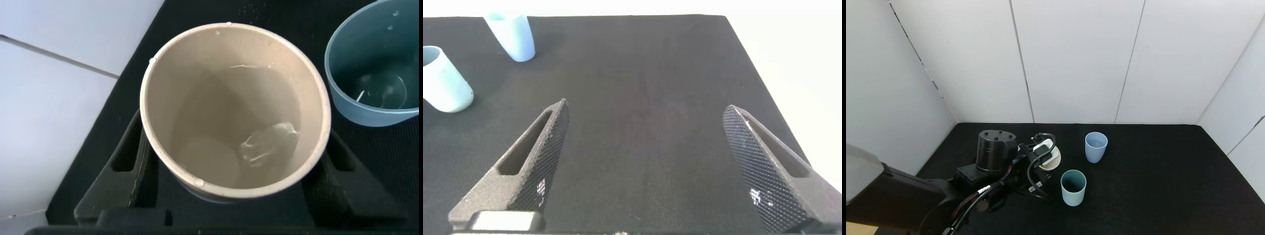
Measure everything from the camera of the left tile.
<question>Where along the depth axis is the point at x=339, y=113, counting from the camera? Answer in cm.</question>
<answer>Close to 21.0 cm.</answer>
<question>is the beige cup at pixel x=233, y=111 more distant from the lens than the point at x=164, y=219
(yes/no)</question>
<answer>Yes.</answer>
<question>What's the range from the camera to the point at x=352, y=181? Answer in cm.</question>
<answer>The camera is 7.3 cm from the point at x=352, y=181.</answer>
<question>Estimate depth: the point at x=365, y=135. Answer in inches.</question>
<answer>I'd say 7.6 in.</answer>
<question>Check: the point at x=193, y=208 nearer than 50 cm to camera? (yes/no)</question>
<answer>Yes.</answer>
